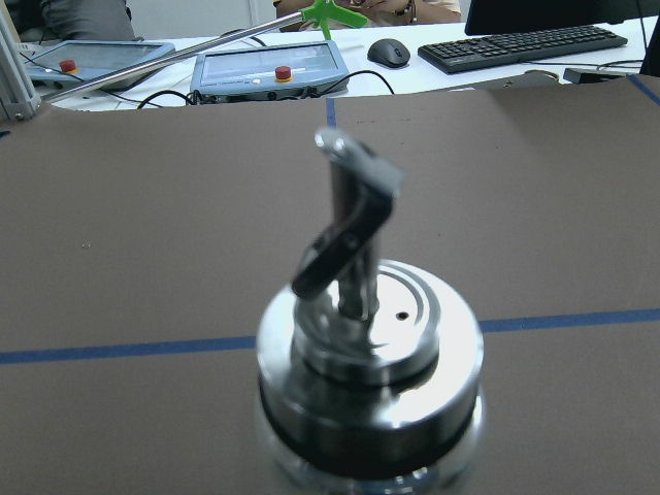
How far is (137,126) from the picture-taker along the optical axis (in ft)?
1.905

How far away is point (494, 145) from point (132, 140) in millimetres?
408

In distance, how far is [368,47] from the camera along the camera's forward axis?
43.04 inches

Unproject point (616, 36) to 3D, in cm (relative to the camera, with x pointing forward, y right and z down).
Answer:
(104.3, 62.6, -46.0)

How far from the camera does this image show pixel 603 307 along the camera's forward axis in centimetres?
33.1

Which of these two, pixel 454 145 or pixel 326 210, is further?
pixel 454 145

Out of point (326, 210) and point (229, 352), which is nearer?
point (229, 352)

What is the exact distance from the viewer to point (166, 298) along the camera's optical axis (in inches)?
13.86

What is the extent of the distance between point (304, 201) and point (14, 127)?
0.408 metres

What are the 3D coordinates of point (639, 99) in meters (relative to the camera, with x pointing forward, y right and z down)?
(0.596, 0.387, -0.184)

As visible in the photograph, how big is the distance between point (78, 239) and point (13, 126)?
0.291 meters

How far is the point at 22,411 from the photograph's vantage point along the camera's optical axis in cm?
28.2

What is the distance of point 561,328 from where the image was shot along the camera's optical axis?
0.318m

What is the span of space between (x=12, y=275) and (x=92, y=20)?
3.859ft

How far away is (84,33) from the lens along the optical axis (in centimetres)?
126.7

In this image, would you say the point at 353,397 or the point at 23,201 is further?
the point at 23,201

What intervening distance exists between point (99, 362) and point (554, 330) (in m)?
0.299

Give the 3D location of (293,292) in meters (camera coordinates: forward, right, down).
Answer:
(0.110, -0.009, 0.011)

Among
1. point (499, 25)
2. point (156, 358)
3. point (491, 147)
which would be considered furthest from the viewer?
point (499, 25)

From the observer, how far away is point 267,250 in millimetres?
391

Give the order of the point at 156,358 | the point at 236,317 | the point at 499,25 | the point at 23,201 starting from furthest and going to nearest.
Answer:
the point at 499,25
the point at 23,201
the point at 236,317
the point at 156,358

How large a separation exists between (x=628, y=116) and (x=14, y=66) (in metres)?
0.725

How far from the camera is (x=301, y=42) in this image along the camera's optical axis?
1.034m
